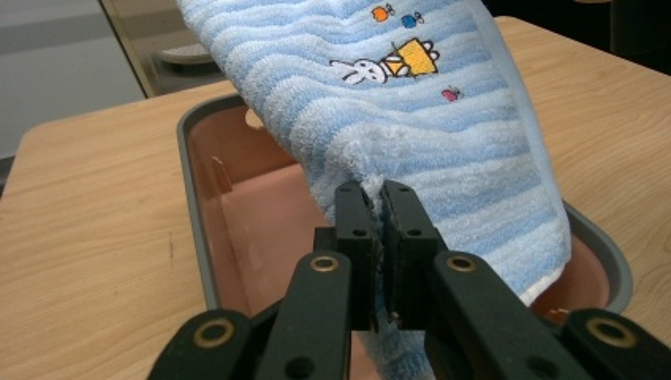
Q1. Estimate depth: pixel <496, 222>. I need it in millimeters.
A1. around 139 mm

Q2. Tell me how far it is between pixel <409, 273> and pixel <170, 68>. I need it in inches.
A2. around 82.3 in

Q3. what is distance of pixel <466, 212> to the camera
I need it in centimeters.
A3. around 13.6 cm

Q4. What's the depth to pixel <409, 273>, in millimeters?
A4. around 79 mm

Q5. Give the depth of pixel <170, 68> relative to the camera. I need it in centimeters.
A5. around 183.7 cm

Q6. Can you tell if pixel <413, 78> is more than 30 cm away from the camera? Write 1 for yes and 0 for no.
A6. 0

